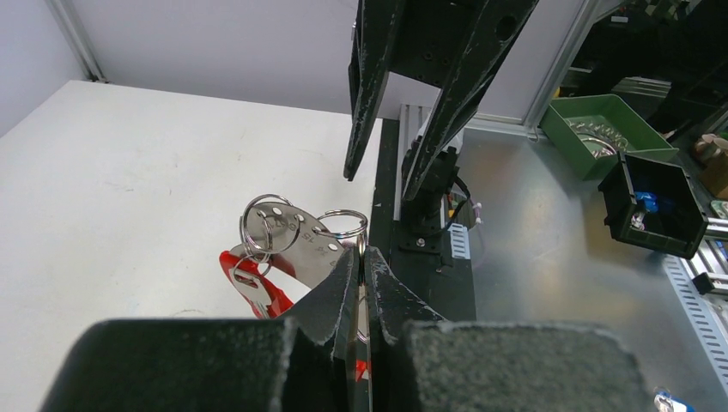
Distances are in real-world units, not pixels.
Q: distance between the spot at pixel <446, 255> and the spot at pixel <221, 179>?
408mm.
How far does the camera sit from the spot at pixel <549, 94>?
772mm.
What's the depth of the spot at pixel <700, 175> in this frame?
2175mm.
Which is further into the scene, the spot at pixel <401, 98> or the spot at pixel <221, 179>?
The spot at pixel <401, 98>.
